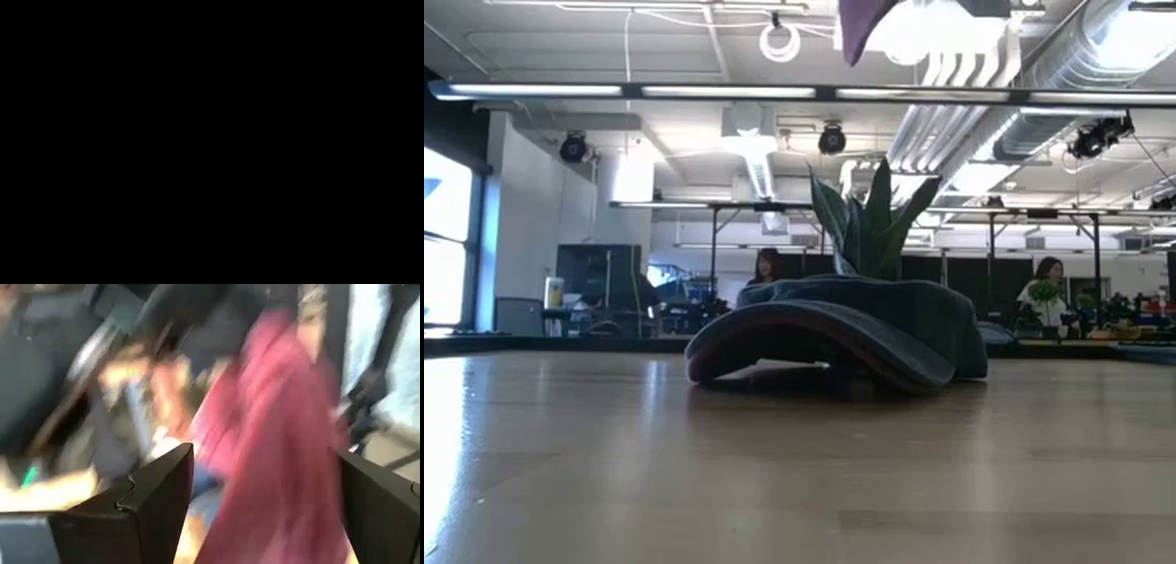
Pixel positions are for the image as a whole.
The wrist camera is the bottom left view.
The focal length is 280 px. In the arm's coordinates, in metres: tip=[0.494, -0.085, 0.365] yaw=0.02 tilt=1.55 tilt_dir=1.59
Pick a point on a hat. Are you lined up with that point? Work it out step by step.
Hat: at (278, 435)
Where the gripper would land if it went straight down: (266, 459)
Offset right in the picture ≈ 0.004 m
Offset up in the picture ≈ -0.010 m (as if seen from straight overhead; perspective puts the point's pixel above the landing spot)
Picture right, in the arm's axes = (cos(yaw), sin(yaw)) = (cos(0.02), sin(0.02)) = (1.000, 0.020)
Picture up, in the arm's axes = (-sin(yaw), cos(yaw)) = (-0.020, 1.000)
Move = offset right * picture right + offset up * picture up = 0.004 * (1.000, 0.020) + (-0.010) * (-0.020, 1.000) = (0.004, -0.010) m
Target = tip + move = (0.494, -0.085) + (0.004, -0.010) = (0.498, -0.095) m
Distance to move = sqrt(0.004^2 + (-0.010)^2) = 0.011 m
Lined up (within 0.02 m)? 0.011 < 0.02, so yes
